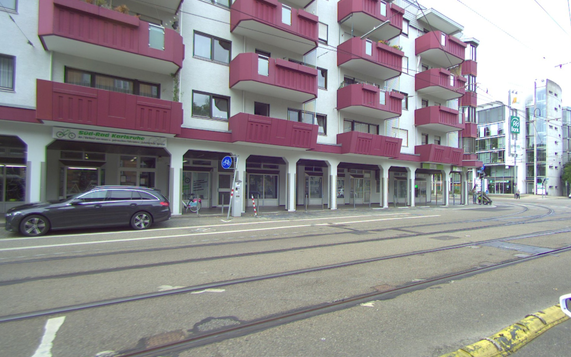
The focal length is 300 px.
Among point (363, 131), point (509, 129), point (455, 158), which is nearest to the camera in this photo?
point (363, 131)

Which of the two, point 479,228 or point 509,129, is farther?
point 509,129

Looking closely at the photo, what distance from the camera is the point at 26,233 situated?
8817 mm

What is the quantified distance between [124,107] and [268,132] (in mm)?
6307

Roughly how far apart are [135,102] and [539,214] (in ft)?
68.2

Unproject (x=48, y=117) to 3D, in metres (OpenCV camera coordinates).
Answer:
(-8.16, -2.01, 10.26)

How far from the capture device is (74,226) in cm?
955

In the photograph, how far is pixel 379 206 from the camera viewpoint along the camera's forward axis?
2063 cm

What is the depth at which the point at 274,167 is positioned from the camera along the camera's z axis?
21153mm

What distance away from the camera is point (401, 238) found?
8.20 meters

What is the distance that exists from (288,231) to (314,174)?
44.8ft

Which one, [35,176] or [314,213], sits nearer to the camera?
[35,176]

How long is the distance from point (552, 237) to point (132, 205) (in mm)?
13205

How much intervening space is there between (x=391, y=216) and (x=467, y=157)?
1693 centimetres

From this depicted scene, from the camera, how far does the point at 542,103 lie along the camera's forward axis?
213ft

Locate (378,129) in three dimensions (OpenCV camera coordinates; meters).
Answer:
(6.76, -3.44, 21.29)

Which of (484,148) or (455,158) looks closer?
(455,158)

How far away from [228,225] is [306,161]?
1209 centimetres

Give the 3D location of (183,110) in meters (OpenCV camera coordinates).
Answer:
(-4.76, -3.06, 13.88)

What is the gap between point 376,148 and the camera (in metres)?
19.2

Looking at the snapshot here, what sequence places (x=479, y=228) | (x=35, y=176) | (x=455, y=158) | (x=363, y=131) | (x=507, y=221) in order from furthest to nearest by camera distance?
(x=455, y=158)
(x=363, y=131)
(x=507, y=221)
(x=35, y=176)
(x=479, y=228)

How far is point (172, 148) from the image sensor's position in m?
13.6

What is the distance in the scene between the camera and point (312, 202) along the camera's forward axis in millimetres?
22538
